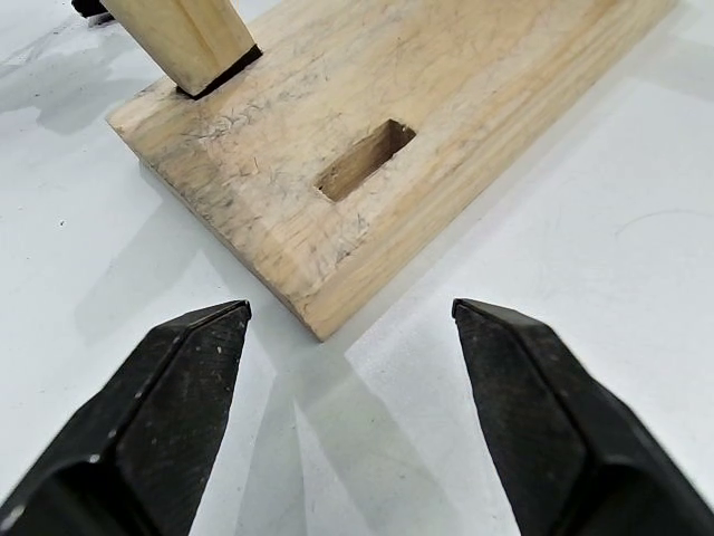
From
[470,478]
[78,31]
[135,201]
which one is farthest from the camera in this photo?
[78,31]

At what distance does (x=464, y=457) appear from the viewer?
0.302 feet

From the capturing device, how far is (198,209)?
0.11 metres

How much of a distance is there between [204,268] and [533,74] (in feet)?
0.45

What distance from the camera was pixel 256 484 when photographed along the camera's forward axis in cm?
9.7

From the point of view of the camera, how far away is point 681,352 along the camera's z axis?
0.312 feet

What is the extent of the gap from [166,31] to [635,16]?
0.18 metres

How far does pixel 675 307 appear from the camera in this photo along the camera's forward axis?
3.95 inches

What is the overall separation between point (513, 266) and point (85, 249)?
177 millimetres

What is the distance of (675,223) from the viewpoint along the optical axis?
0.11 m

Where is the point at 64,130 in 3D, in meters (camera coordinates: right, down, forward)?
(-0.173, -0.095, 0.200)

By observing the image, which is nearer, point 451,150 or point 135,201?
point 451,150

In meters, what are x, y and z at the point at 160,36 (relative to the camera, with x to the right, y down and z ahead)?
(-0.070, -0.091, 0.122)

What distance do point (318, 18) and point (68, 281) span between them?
0.16 metres

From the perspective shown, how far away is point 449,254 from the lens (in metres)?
0.12

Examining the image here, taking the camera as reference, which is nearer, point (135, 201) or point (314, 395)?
point (314, 395)

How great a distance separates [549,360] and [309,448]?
7.0cm

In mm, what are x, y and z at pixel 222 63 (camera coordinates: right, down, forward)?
(-53, -91, 136)

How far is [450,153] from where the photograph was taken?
0.11 meters

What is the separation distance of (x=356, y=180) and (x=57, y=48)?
12.65 inches

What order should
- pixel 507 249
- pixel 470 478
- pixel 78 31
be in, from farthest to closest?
pixel 78 31 > pixel 507 249 > pixel 470 478

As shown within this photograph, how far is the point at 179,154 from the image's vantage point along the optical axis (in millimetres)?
128
